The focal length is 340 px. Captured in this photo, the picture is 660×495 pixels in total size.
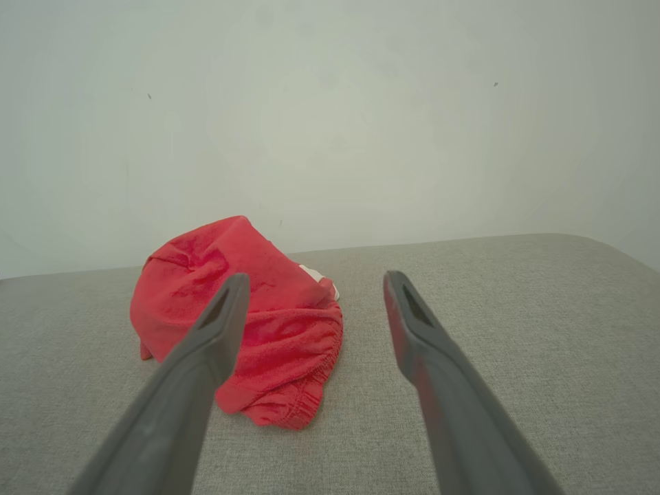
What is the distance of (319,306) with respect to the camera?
0.249 metres

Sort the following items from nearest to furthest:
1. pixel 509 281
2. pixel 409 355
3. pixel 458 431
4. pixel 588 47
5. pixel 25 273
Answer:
pixel 458 431
pixel 409 355
pixel 509 281
pixel 588 47
pixel 25 273

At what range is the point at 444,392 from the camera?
2.66 inches

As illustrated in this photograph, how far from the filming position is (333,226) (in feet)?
2.120

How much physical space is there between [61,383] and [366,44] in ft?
1.929

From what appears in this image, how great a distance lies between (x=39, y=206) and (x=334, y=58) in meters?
0.642

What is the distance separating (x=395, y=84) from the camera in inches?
22.06

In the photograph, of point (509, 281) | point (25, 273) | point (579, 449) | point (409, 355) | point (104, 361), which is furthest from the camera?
point (25, 273)

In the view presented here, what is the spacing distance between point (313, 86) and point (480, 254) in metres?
0.377

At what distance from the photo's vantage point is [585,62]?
0.533 metres

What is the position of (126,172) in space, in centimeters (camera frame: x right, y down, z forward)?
(-38.2, -14.1, 63.1)

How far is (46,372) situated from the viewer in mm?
283

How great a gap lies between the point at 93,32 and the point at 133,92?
0.351ft

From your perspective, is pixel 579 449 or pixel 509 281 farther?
pixel 509 281

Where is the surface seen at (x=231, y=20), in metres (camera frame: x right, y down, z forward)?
(-0.155, -0.357, 0.545)

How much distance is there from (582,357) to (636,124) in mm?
529

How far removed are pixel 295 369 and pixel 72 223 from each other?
0.687 metres

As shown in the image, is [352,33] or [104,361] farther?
[352,33]

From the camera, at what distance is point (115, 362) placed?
288mm

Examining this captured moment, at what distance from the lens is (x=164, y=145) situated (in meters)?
0.611

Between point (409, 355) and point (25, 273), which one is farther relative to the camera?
point (25, 273)

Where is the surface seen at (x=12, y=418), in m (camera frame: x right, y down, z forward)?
(-0.252, 0.134, 0.243)

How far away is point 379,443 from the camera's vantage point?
0.200 meters
